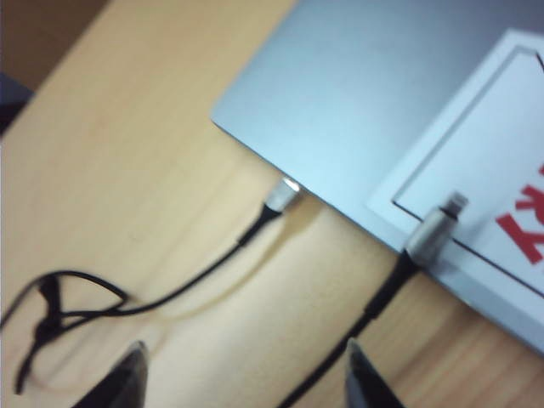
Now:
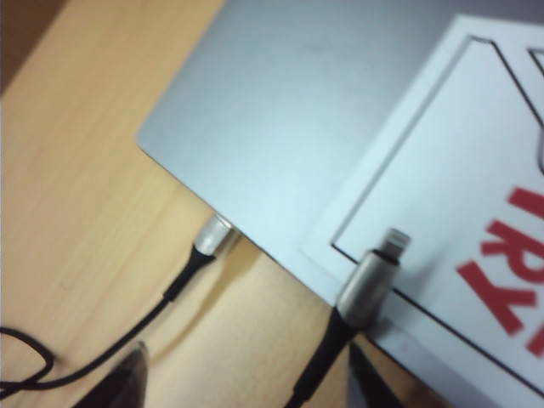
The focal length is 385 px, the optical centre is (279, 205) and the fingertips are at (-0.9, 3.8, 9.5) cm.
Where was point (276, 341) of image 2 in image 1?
[333, 280]
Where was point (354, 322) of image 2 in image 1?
[420, 261]
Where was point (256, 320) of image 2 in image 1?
[315, 264]
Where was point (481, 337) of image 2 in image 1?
[513, 268]
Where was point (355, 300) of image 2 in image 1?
[423, 244]
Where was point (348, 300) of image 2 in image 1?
[417, 244]
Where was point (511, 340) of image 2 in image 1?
[534, 268]
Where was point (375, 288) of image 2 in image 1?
[438, 236]
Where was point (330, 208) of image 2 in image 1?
[391, 174]
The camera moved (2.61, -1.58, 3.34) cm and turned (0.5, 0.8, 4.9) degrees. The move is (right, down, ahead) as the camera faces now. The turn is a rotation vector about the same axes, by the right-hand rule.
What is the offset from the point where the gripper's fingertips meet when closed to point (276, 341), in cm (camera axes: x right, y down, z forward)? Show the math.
Match in image 1: (333, 280)
Lens distortion: small
Without the rotation = (333, 280) rotated by (-0.5, -0.8, -4.9) degrees = (334, 279)
Disparity in y = 279 − 341 = -62 px
Pixels from centre = 279 − 205 = 74 px
Depth = (focal length × move down − pixels from centre × move ahead) / disparity = (385 × (-1.58) − 74 × 3.34) / (-62) = (-608.3 − 247.16) / (-62) = -855.46 / (-62) = 13.8 cm
Right of the camera = (x − centre x) × depth / focal length = (276 − 279) × 13.8 / 385 = -0.1 cm
Down from the camera = (y − centre y) × depth / focal length = (341 − 205) × 13.8 / 385 = 4.9 cm
Offset = (right, down, depth) − fingertips = (-0.1, 4.9, 13.8) − (-0.9, 3.8, 9.5) = (0.8, 1.1, 4.3) cm
Between the fingers? no
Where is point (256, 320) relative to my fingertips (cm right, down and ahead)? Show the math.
Match in image 1: (315, 264)
Lens distortion: small
Without the rotation = (315, 264) rotated by (-0.5, -0.8, -4.9) degrees = (315, 264)
Disparity in x = 315 − 256 = 59 px
Pixels from centre = 315 − 279 = 36 px
Depth = (focal length × move right − pixels from centre × move ahead) / disparity = (385 × 2.61 − 36 × 3.34) / 59 = (1004.85 − 120.24) / 59 = 884.61 / 59 = 15.0 cm
Right of the camera = (x − centre x) × depth / focal length = (256 − 279) × 15.0 / 385 = -0.9 cm
Down from the camera = (y − centre y) × depth / focal length = (320 − 205) × 15.0 / 385 = 4.5 cm
Offset = (right, down, depth) − fingertips = (-0.9, 4.5, 15.0) − (-0.9, 3.8, 9.5) = (0.0, 0.7, 5.5) cm
Between the fingers? no
